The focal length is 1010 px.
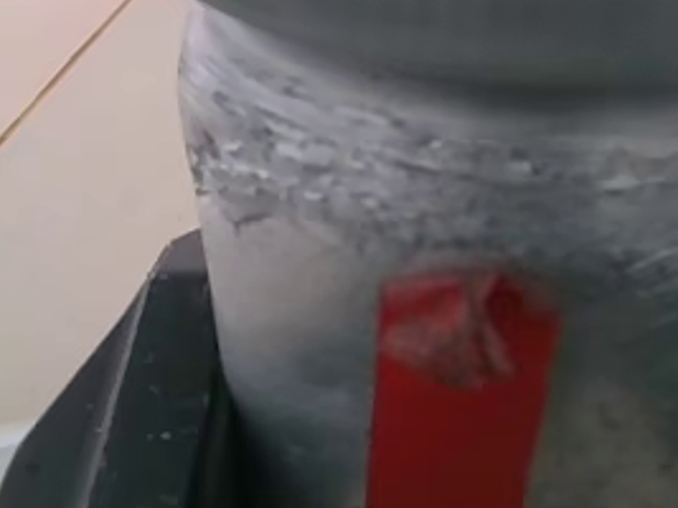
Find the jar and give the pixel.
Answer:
(526,336)

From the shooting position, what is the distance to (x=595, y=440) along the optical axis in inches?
2.34

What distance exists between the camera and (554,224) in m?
0.06

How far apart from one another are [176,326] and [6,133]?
421 millimetres

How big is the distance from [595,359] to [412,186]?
15 mm

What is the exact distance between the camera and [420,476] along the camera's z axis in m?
0.06

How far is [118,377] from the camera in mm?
69

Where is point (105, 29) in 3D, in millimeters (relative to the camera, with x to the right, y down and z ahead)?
(-134, -130, 571)

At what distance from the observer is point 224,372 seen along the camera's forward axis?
69mm

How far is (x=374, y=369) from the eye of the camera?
2.35 inches

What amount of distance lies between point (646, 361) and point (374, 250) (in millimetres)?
17

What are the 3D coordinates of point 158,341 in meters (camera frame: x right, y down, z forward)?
(-0.013, 0.006, 0.071)

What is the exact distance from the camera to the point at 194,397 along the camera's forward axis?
0.07 m

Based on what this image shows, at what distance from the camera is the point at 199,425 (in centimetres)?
6.5
